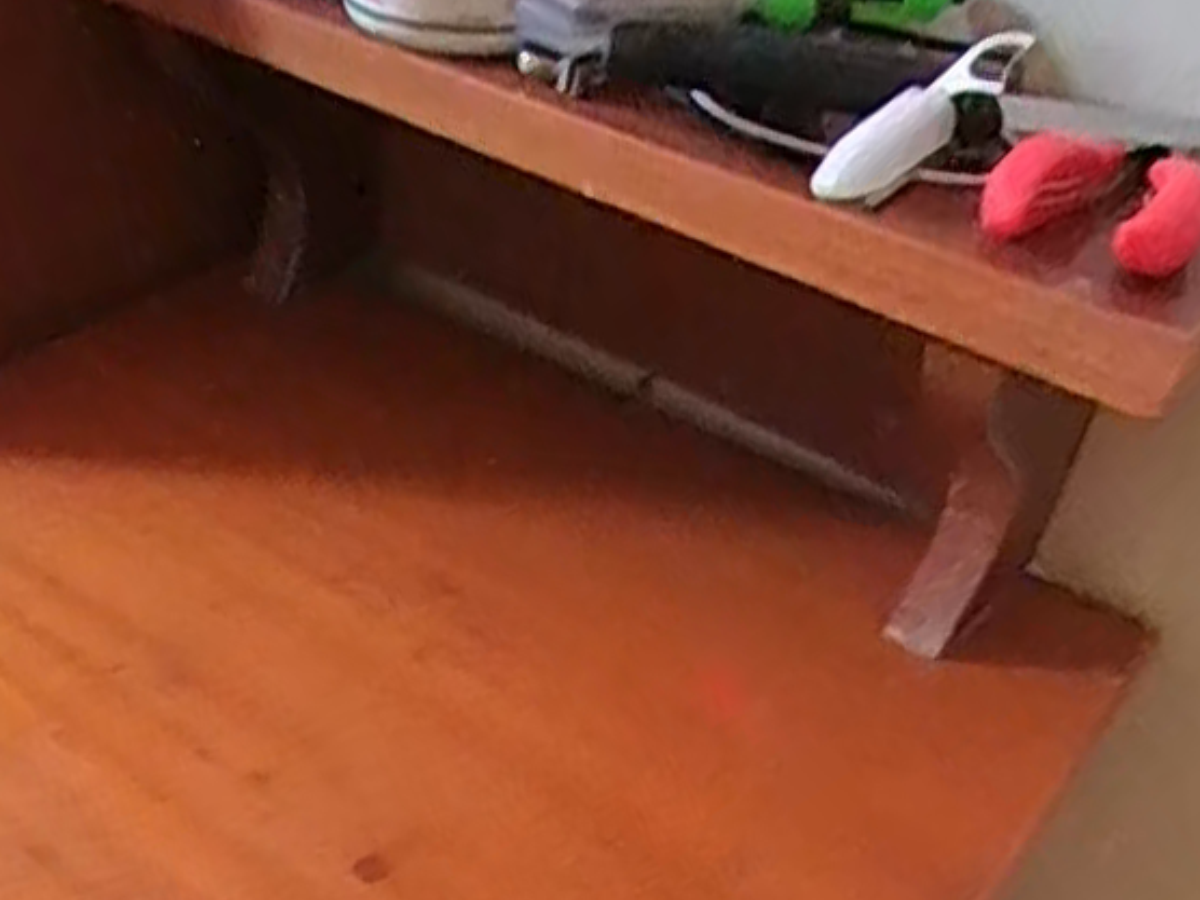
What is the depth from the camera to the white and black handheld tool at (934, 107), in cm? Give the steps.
Edge pixels: (824, 203), (1024, 29)
Real span parallel to the image plane: about 7.7 cm
Span in the image = sqrt((1024 - 824)^2 + (203 - 29)^2) = 265 px
Focal length: about 1340 px
Depth = focal length * real span / span in the image = 1340 * 7.7 / 265 = 38.9 cm
